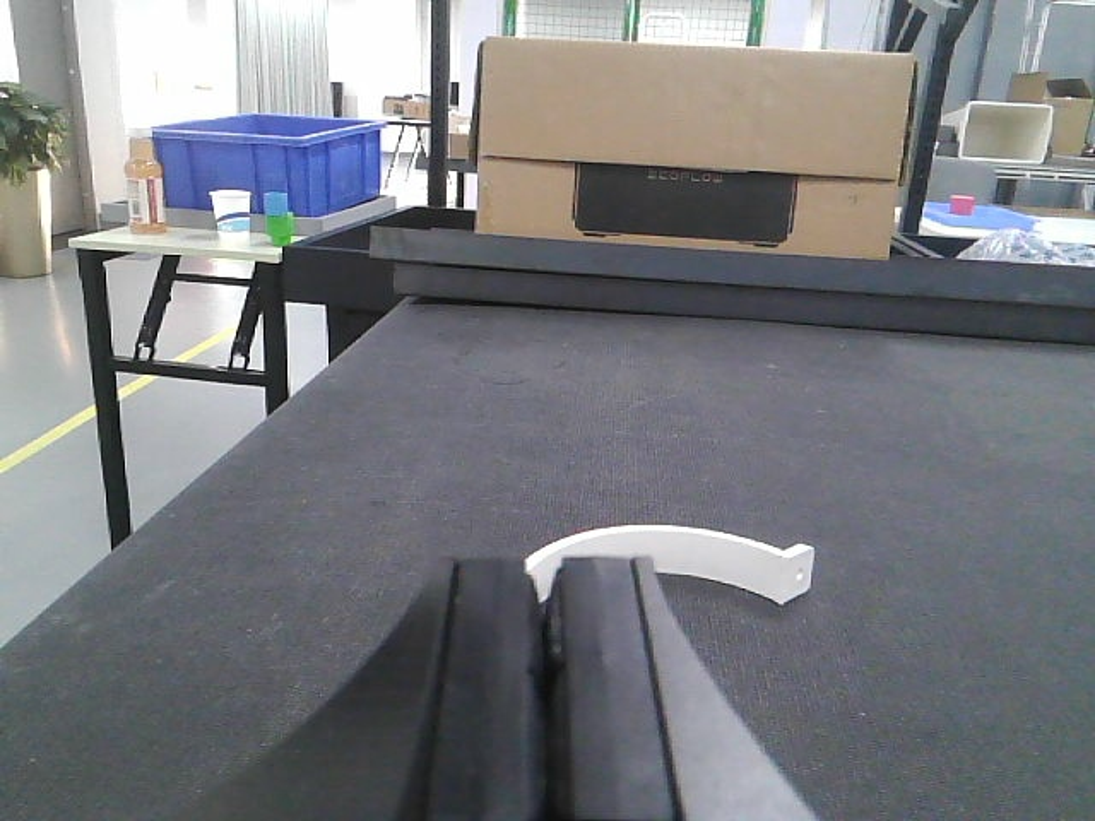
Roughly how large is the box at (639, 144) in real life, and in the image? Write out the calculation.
Actual size ≈ 47.3 cm
Opposite edges: (473, 136), (901, 157)
Size in pixels = √((901 - 473)² + (157 - 136)²) = 429 px
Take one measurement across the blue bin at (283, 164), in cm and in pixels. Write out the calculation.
Actual size ≈ 46.5 cm
Opposite edges: (158, 156), (378, 171)
Size in pixels = √((378 - 158)² + (171 - 156)²) = 221 px
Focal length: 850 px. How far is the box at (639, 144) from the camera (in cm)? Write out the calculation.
Distance from the camera = focal length · actual size / size in pixels = 850 · 47.3 / 429 = 93.7 cm
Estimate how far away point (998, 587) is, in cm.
43.6
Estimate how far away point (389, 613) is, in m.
0.404
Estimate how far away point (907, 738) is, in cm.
33.1
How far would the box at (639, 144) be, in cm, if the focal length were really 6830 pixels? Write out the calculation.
Distance from the camera = focal length · actual size / size in pixels = 6830 · 47.3 / 429 = 753.1 cm
